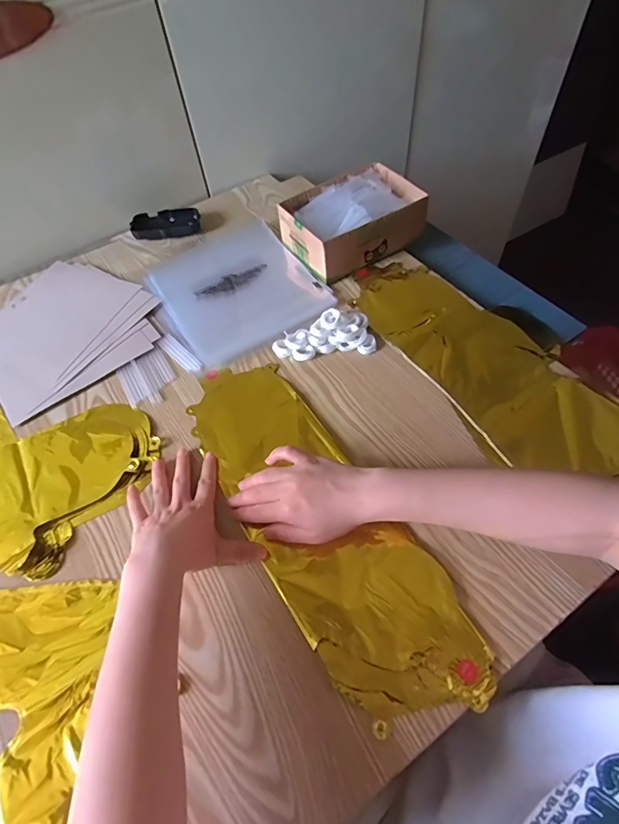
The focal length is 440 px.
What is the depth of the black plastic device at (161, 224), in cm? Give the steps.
Edge pixels: (129, 227), (200, 221)
Real size ≈ 11.6 cm
Apparent size = sqrt((200 - 129)^2 + (227 - 221)^2) = 71 px
Distance from the camera = focal length * real size / apparent size = 440 * 11.6 / 71 = 71.9 cm
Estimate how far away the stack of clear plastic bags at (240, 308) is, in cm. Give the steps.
Edge pixels: (176, 325), (299, 259)
Real size ≈ 20.1 cm
Apparent size = sqrt((299 - 176)^2 + (325 - 259)^2) = 140 px
Distance from the camera = focal length * real size / apparent size = 440 * 20.1 / 140 = 63.2 cm
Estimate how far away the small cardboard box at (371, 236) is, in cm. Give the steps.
Edge pixels: (291, 253), (423, 190)
Real size ≈ 21.3 cm
Apparent size = sqrt((423 - 291)^2 + (253 - 190)^2) = 146 px
Distance from the camera = focal length * real size / apparent size = 440 * 21.3 / 146 = 64.2 cm
